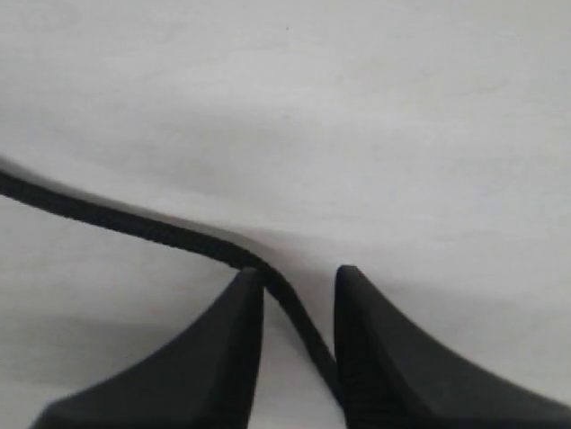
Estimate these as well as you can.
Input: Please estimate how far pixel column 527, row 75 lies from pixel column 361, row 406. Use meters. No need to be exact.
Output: 0.14 meters
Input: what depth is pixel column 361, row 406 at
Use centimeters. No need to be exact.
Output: 9 centimeters
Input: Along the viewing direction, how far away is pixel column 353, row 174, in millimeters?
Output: 164 millimeters
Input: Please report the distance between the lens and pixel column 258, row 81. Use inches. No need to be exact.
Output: 6 inches
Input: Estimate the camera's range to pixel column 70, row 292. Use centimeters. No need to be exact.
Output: 16 centimeters
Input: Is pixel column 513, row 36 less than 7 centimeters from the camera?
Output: No
